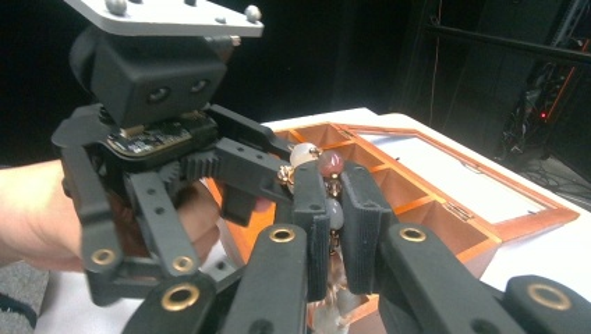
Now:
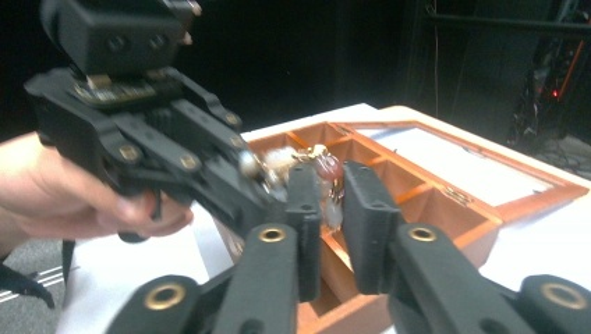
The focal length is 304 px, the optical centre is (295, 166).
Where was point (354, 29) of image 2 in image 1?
[358, 32]
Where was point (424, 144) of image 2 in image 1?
[423, 154]
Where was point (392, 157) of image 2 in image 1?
[395, 166]
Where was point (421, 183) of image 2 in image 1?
[423, 195]
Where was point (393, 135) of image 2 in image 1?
[393, 142]
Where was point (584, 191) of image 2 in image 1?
[575, 216]
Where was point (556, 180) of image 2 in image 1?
[550, 203]
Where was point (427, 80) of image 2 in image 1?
[424, 89]
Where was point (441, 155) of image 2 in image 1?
[439, 167]
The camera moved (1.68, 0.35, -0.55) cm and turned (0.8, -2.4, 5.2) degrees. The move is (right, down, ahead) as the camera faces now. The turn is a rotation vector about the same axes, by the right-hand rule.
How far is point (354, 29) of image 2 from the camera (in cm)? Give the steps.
Same point in image 1: (358, 32)
Lens distortion: small
With the camera's turn undone = (358, 32) rotated by (-0.8, 2.4, -5.2) degrees = (359, 30)
Disparity in x = 359 - 354 = 5 px, too small to triangulate
Depth by eye ~ 127.1 cm
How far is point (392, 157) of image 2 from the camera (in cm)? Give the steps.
Same point in image 1: (395, 166)
Lens distortion: small
With the camera's turn undone = (395, 166) rotated by (-0.8, 2.4, -5.2) degrees = (409, 160)
Disparity in x = 409 - 392 = 17 px
Pixels from centre = 409 - 295 = 114 px
Depth = (focal length * move right - pixels from centre * move ahead) / disparity = (304 * 1.68 - 114 * (-0.55)) / 17 = (510.72 - (-62.7)) / 17 = 573.42 / 17 = 33.7 cm
